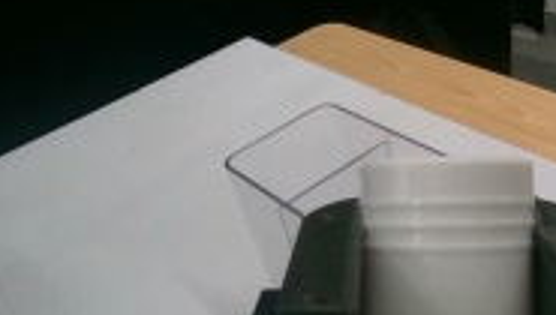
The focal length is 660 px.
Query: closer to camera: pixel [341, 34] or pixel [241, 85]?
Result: Pixel [241, 85] sits closer.
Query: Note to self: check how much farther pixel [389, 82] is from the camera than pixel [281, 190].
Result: By about 26.8 cm.
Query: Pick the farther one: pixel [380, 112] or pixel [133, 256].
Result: Pixel [380, 112] sits farther back.
